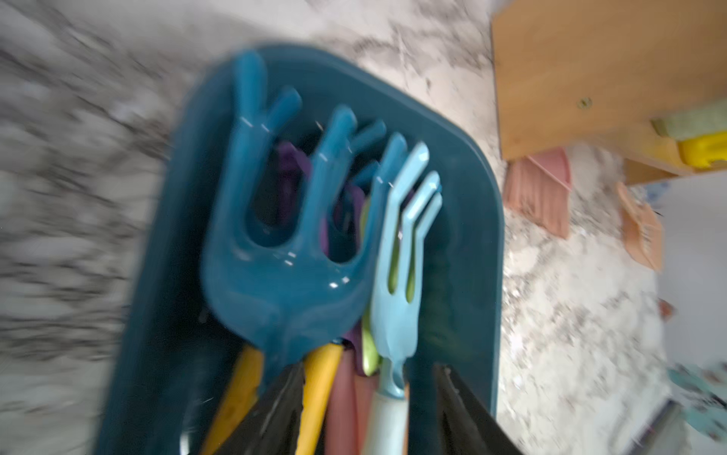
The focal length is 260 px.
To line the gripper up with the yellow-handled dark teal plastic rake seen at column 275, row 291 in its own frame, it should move 3.6 cm to the left and 2.3 cm up.
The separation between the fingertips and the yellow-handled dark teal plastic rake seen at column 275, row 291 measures 4.6 cm.
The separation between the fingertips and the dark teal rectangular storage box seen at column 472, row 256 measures 10.7 cm.
